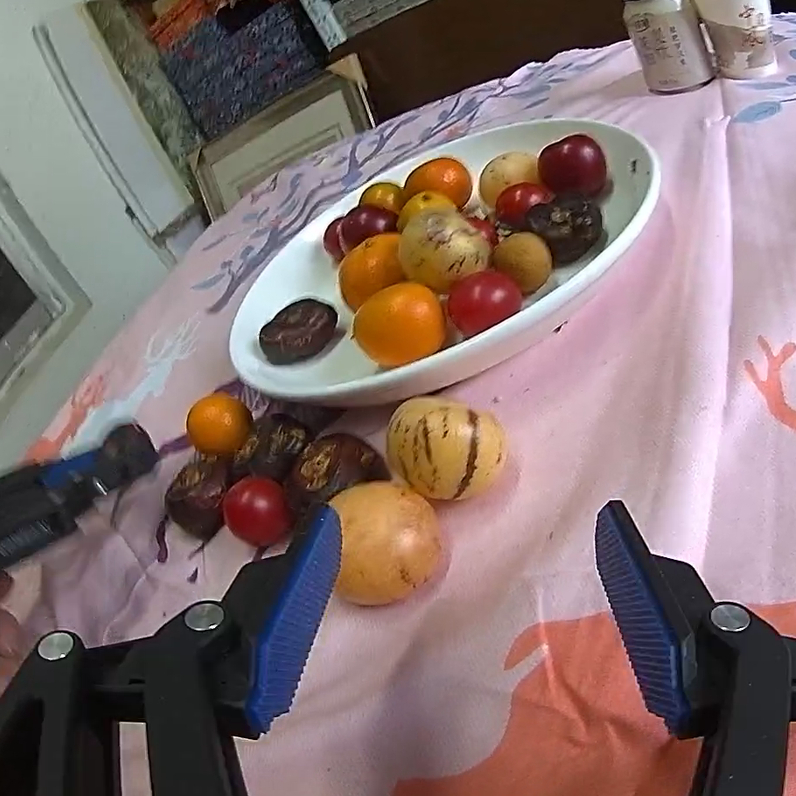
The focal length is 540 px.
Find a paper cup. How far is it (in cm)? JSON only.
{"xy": [739, 25], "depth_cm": 32.5}
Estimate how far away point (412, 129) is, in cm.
59.8
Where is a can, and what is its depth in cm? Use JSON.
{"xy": [665, 43], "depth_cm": 36.4}
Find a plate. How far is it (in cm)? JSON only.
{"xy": [608, 253], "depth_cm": 19.5}
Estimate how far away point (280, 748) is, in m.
0.133
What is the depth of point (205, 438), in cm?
24.8
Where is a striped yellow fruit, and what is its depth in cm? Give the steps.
Pixel: (446, 450)
Edge pixels: (387, 433), (500, 470)
Size in pixels = √((500 - 387)² + (470 - 433)²) = 119 px
Physical size ≈ 3.9 cm
Distance = focal length × physical size / size in pixels = 540 × 3.9 / 119 = 17.7 cm
